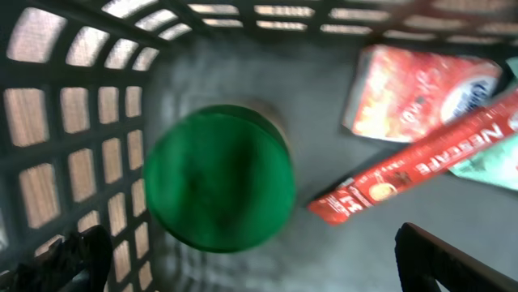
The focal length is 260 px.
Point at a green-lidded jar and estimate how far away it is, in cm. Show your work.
Pixel: (218, 171)
Edges: (147, 194), (290, 165)
Apparent size = sqrt((290 - 147)^2 + (194 - 165)^2) = 146 px
Actual size ≈ 6.7 cm
Depth = focal length * actual size / apparent size = 260 * 6.7 / 146 = 11.9 cm
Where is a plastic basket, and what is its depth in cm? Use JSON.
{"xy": [114, 65], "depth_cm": 14.5}
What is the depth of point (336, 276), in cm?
22.2
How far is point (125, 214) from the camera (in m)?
0.172
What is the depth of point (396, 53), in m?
0.150
